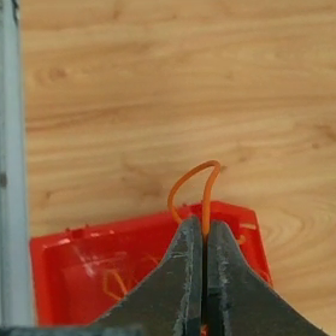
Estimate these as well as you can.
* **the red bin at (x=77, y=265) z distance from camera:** 0.40 metres
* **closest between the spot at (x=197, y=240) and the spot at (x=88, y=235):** the spot at (x=197, y=240)
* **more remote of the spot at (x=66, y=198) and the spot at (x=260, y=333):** the spot at (x=66, y=198)
